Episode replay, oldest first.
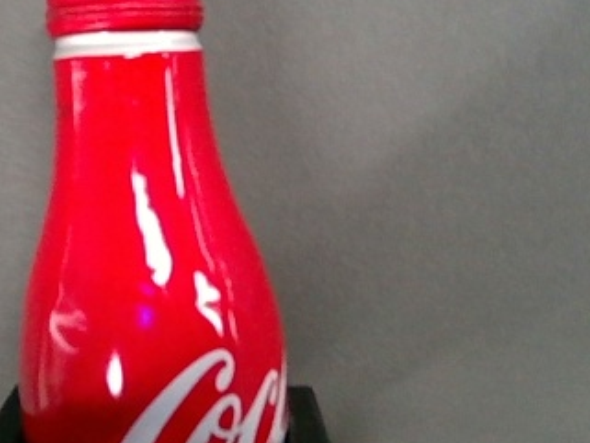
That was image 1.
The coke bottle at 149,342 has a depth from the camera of 113 millimetres.
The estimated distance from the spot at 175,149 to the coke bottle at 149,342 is 32 millimetres.
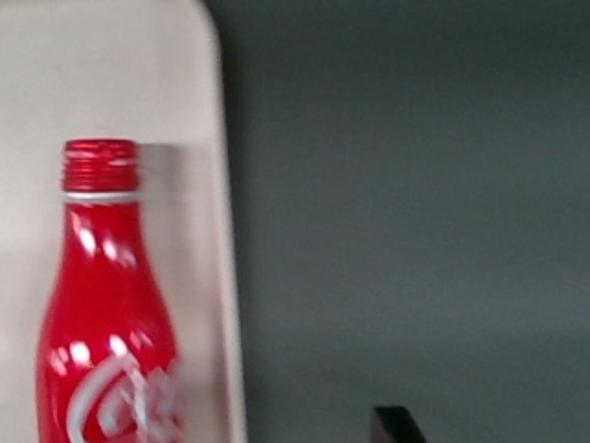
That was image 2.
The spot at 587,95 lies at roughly 297 millimetres from the camera.
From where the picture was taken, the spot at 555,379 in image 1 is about 192 millimetres away.
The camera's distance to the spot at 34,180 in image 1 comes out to 155 millimetres.
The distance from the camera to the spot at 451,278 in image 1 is 181 millimetres.
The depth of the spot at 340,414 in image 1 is 182 millimetres.
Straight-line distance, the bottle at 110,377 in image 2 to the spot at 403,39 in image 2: 174 millimetres.
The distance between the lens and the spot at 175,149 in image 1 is 117 millimetres.
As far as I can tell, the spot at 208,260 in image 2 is 292 millimetres from the camera.
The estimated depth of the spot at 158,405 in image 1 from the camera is 114 millimetres.
